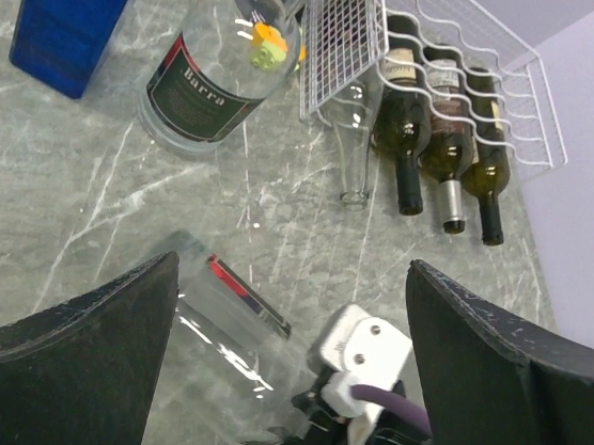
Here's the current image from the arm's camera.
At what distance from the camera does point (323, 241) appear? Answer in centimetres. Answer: 52 centimetres
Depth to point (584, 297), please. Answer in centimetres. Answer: 78 centimetres
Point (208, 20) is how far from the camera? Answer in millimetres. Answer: 335 millimetres
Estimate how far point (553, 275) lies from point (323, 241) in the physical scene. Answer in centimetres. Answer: 54 centimetres
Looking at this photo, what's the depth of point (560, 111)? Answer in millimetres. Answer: 852 millimetres
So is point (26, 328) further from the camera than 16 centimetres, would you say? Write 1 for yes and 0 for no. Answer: 0
